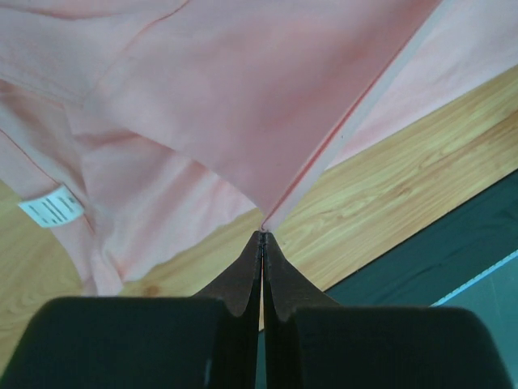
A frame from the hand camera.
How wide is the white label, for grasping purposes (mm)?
24mm
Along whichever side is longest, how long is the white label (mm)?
35mm
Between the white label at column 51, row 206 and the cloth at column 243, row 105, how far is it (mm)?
151mm
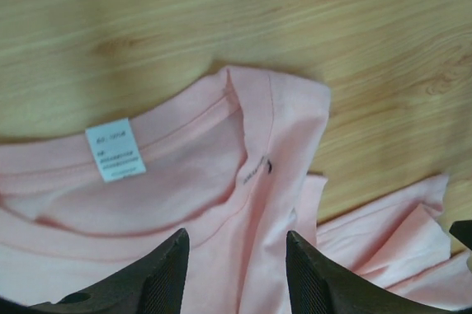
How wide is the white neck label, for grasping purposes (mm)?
26mm
